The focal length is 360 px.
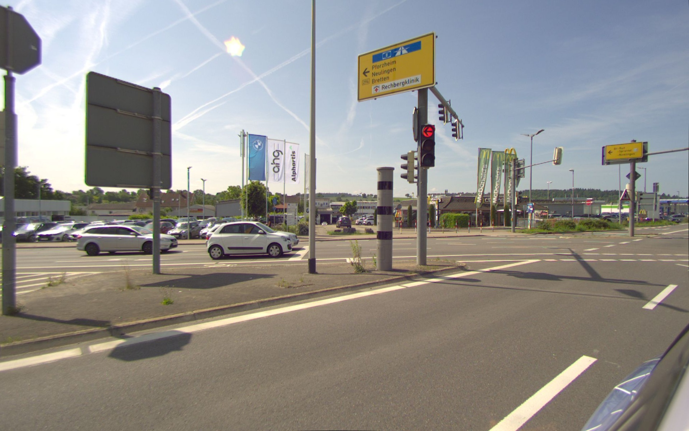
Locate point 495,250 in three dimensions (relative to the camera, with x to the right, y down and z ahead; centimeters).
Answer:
(664, 160, 1520)

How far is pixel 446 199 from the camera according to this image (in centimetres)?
5525

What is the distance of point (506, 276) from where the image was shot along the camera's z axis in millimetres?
8548

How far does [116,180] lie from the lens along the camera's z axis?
9.61 metres

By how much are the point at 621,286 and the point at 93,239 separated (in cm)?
2124

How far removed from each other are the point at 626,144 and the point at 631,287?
22015 mm

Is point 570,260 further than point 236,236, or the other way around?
point 236,236

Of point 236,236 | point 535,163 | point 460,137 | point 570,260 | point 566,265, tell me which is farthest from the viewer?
point 535,163

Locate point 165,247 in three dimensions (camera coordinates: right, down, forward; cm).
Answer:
(-901, 178, 1837)

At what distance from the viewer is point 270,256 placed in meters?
15.3

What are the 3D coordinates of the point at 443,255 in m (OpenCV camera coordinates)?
(3.97, 1.63, 13.59)

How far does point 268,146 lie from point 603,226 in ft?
103

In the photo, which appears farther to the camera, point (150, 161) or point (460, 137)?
point (460, 137)

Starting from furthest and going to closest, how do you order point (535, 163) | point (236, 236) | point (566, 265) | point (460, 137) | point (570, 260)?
point (535, 163) > point (460, 137) > point (236, 236) > point (570, 260) > point (566, 265)

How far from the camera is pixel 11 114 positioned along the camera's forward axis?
543cm

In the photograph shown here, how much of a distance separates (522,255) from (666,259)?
4.29 meters

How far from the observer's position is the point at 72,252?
2049 cm

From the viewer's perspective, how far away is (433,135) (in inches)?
382

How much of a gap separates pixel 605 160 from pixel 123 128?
95.3ft

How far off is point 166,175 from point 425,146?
7.64 meters

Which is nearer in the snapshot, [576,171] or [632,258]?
[632,258]

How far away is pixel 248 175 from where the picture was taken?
1105 inches

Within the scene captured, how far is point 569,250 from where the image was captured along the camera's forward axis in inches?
570
